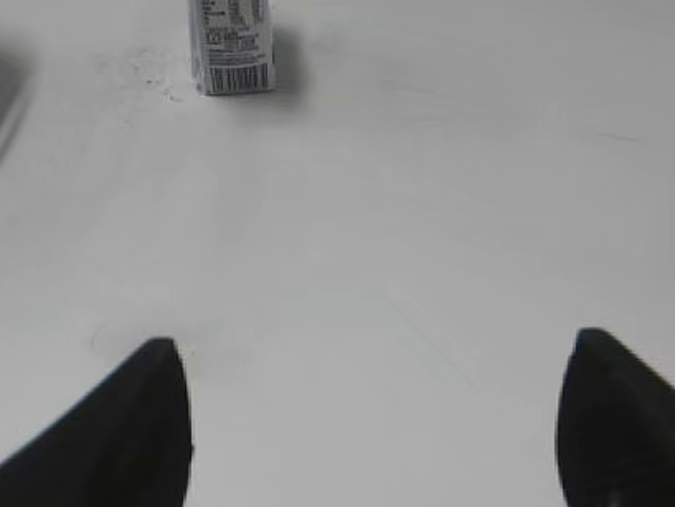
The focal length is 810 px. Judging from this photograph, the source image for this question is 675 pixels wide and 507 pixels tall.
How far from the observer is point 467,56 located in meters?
0.49

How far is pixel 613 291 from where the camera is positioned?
0.38m

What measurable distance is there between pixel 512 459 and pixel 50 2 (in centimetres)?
39.0

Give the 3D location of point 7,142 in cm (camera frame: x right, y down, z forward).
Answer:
(-17.0, -5.7, 43.1)

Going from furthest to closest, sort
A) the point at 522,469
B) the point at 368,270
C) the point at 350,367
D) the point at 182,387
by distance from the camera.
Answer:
1. the point at 368,270
2. the point at 350,367
3. the point at 522,469
4. the point at 182,387

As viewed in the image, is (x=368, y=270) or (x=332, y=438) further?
(x=368, y=270)

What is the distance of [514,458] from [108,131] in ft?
0.88

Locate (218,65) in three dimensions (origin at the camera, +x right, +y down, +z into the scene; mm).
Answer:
(-64, -102, 440)

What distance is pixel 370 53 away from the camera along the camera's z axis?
0.49m

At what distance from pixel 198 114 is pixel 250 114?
1.09 inches

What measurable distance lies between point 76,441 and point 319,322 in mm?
273

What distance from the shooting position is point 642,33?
1.671 ft

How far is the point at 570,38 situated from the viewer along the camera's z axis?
0.50 m

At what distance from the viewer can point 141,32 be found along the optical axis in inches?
19.45

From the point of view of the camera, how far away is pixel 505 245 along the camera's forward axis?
1.289 ft

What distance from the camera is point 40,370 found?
0.34 metres

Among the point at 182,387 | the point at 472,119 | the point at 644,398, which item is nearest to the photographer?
the point at 644,398

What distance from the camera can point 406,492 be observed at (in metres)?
0.31

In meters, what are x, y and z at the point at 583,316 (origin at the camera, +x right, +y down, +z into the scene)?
(0.113, 0.029, 0.366)

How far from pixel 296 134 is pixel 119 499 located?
359 millimetres

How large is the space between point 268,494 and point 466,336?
0.11 meters

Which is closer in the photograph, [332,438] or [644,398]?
[644,398]

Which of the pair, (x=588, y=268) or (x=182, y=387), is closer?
(x=182, y=387)
